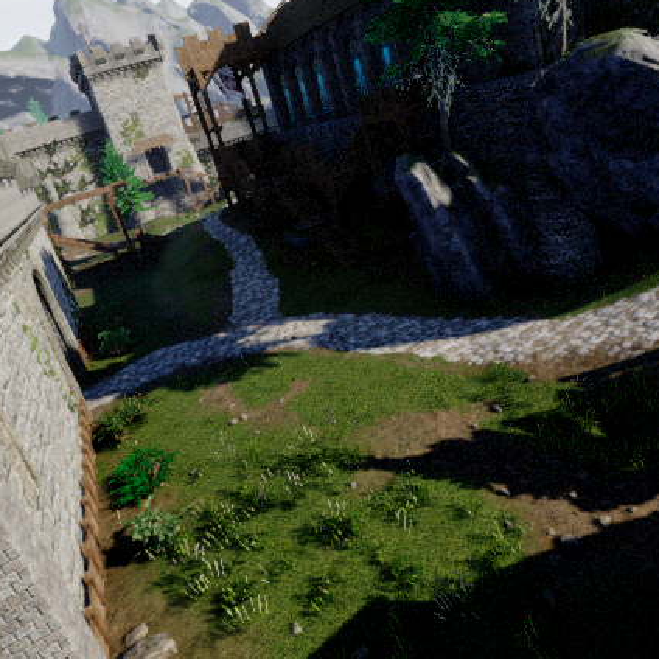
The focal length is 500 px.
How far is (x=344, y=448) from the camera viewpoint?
605 inches

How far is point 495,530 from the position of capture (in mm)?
11557

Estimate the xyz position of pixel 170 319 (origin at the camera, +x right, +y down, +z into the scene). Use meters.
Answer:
(-9.48, -0.70, 28.85)

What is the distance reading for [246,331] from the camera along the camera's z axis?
979 inches

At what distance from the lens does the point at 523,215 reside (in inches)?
810

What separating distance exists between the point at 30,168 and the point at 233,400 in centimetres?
2247

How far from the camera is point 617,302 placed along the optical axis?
55.6 ft

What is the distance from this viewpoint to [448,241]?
20.7 meters

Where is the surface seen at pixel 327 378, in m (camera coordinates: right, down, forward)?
(-0.16, 1.70, 19.05)

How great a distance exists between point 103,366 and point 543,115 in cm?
2308

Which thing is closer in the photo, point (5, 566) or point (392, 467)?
point (5, 566)

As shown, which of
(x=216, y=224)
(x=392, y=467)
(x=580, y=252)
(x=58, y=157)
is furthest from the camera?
(x=58, y=157)

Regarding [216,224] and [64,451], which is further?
[216,224]

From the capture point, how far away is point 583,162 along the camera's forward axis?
55.7 ft

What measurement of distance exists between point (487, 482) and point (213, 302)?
19776mm

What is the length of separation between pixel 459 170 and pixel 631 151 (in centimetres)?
634

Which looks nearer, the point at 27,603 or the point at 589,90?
the point at 27,603

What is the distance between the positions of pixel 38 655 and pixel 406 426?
33.8 ft

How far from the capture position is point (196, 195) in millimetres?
67214

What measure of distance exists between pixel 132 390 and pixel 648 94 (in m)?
22.0

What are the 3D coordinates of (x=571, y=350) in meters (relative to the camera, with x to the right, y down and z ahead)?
(7.17, 0.49, 15.88)

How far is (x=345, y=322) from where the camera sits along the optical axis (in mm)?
22913

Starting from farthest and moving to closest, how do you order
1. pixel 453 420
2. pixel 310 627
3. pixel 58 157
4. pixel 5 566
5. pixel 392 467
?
pixel 58 157 > pixel 453 420 > pixel 392 467 > pixel 310 627 > pixel 5 566
